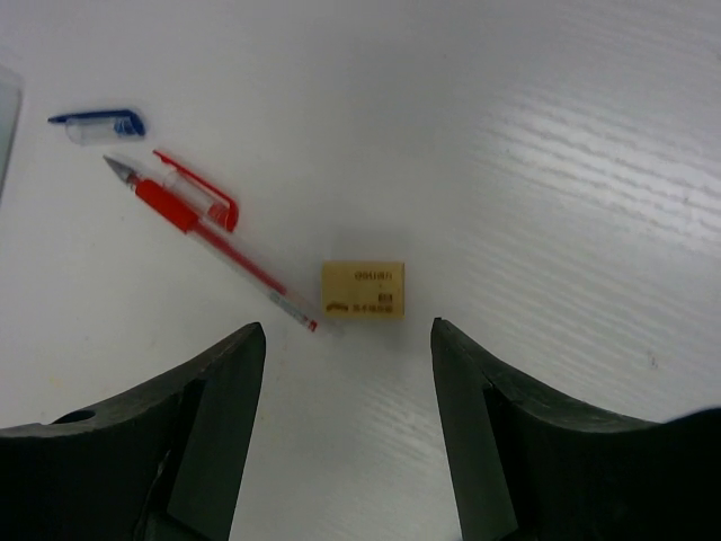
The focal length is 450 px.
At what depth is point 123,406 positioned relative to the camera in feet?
0.262

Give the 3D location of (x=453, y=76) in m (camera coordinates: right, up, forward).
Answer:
(0.034, 0.074, 0.167)

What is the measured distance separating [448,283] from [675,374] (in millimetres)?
89

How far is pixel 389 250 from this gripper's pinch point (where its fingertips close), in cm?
4.5

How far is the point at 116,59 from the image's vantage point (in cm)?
19.7

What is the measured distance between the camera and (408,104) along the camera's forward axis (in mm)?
172

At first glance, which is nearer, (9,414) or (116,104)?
(116,104)

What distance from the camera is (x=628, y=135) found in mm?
156

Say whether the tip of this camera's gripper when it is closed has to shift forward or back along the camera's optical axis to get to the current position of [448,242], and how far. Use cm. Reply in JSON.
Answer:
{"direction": "forward", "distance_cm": 2.5}

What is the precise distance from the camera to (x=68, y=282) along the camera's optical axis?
0.216 metres

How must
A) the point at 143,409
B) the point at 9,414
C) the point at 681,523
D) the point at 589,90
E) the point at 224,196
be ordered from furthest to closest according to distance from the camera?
the point at 9,414, the point at 224,196, the point at 589,90, the point at 143,409, the point at 681,523

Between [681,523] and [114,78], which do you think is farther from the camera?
[114,78]

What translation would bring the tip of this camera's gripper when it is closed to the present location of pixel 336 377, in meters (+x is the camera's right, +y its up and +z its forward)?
(-0.006, -0.025, 0.042)

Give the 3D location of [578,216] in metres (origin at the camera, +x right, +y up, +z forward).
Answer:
(0.080, 0.021, 0.163)

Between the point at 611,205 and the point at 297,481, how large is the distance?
0.571 ft

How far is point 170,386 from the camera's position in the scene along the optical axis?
0.297ft

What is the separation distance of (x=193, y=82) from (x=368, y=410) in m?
0.160

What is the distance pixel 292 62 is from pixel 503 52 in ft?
0.269

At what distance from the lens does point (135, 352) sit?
0.213 meters

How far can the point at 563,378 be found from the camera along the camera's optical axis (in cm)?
17.1

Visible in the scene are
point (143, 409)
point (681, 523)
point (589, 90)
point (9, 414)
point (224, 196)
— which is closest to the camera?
point (681, 523)

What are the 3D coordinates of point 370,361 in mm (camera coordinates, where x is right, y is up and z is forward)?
(3, -37, 187)

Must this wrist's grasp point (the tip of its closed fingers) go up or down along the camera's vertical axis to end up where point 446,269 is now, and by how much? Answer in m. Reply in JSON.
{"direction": "up", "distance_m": 0.021}

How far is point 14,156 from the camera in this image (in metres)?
0.215

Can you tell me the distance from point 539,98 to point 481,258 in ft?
0.203

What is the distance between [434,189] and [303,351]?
0.088 m

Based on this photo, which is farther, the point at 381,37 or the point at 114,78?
the point at 114,78
